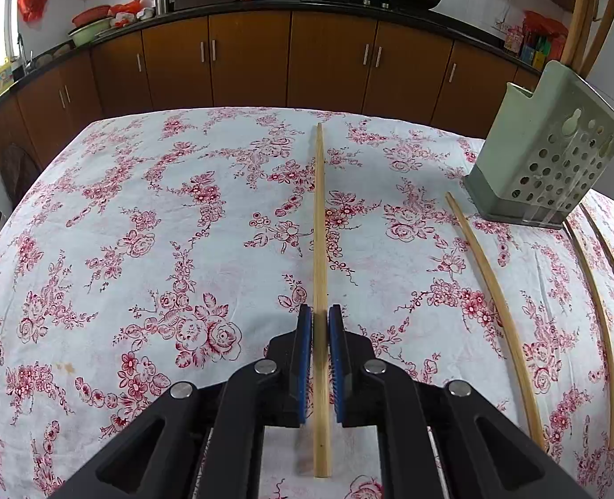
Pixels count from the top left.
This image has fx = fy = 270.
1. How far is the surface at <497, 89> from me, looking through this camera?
Around 983 mm
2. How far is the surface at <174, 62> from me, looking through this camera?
Around 984 mm
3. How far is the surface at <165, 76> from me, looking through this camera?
Around 1038 mm
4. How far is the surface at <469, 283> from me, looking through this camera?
Around 147 mm
